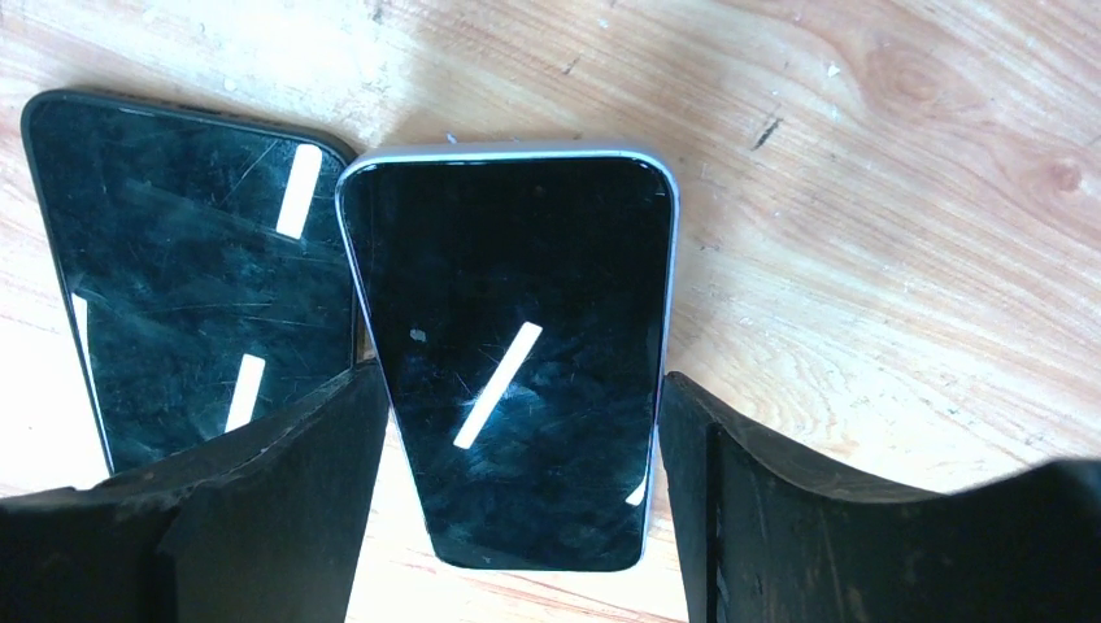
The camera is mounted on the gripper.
(1) Check whether the phone seen at 510,239 measures more than 16 centimetres from side to side.
Solution: No
